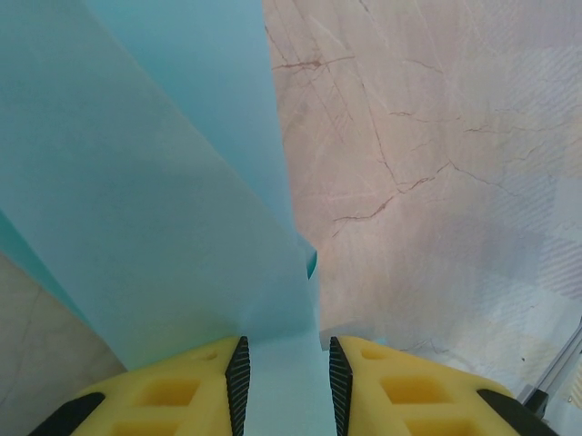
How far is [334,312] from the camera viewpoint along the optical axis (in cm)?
11.9

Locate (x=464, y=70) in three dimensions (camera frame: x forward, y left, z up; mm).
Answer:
(137, -69, 58)

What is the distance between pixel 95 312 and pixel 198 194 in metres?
0.031

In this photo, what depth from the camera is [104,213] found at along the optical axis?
65 mm

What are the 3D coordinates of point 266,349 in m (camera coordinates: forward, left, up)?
(0.101, 0.005, -0.037)

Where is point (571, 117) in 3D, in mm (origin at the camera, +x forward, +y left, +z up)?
(240, -194, 69)

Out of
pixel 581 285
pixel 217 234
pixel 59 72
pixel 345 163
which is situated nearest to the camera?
pixel 59 72

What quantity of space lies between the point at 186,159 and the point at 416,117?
0.087 meters

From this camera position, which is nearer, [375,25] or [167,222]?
[167,222]

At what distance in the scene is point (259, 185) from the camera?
8.7cm

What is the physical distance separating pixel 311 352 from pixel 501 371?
236mm

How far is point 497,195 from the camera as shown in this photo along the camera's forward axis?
7.37 inches

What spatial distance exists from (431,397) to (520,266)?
218mm

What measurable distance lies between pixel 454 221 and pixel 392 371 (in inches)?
4.34

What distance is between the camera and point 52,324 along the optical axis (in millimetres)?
65

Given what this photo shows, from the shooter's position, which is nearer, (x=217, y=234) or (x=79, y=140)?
(x=79, y=140)

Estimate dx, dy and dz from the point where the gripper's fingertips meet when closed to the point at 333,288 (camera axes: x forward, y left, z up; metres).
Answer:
(0.023, -0.015, 0.013)

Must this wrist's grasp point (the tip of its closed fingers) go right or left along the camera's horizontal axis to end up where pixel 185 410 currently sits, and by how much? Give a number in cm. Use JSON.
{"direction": "left", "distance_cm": 1.7}

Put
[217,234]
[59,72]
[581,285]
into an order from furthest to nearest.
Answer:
1. [581,285]
2. [217,234]
3. [59,72]

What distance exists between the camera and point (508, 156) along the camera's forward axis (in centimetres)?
18.5

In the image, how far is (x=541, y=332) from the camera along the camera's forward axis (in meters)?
0.331

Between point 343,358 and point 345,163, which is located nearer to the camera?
point 343,358

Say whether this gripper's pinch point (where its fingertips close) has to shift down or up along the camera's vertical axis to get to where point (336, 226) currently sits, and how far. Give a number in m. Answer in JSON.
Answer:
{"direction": "up", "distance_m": 0.033}

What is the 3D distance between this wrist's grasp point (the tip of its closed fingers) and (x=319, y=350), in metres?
0.025

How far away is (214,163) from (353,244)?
59 millimetres

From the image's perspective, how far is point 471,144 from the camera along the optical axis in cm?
15.5

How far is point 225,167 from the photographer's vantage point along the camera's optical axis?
79 mm
